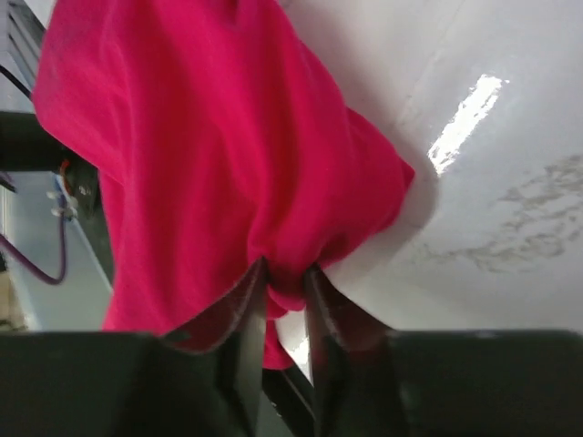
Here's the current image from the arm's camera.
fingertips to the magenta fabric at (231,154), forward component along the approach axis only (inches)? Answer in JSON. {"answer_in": 1.3}
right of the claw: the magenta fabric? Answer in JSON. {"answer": false}
